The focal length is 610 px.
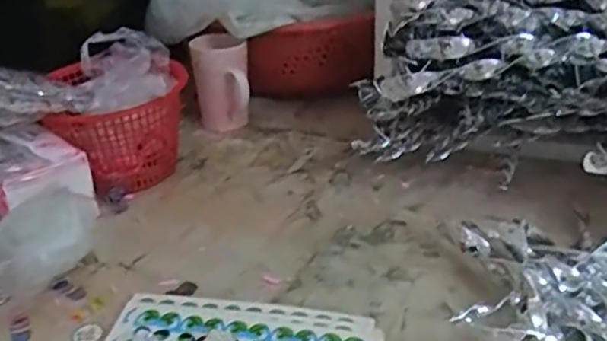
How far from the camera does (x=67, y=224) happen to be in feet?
1.858

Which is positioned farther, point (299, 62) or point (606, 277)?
point (299, 62)

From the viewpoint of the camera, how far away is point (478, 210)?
68.4 cm

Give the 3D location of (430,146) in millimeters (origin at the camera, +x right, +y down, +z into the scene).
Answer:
(150, -28, 725)

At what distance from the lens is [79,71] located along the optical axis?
80.0 cm

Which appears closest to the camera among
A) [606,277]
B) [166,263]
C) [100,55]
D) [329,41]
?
[606,277]

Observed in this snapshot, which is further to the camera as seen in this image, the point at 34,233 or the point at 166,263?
the point at 166,263

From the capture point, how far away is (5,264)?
1.739 feet

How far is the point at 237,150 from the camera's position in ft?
2.775

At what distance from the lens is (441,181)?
745mm

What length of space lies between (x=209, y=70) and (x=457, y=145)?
1.158 ft

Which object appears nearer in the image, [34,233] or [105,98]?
[34,233]

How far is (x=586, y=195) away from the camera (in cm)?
70.5

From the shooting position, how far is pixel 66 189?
2.086 ft

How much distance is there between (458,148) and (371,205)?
0.133 m

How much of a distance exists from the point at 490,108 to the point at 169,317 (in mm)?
448

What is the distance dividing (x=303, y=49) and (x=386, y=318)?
1.571 ft

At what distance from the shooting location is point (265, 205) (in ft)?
2.353

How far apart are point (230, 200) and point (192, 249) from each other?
0.103 meters

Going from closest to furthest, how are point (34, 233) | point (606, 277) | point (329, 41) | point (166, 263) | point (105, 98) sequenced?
point (606, 277)
point (34, 233)
point (166, 263)
point (105, 98)
point (329, 41)

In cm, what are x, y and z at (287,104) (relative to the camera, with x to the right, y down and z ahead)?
(-2.6, -10.3, 96.1)

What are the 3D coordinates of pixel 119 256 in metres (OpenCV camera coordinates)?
(-0.192, 0.090, 0.637)

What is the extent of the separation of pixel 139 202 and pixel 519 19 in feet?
1.564
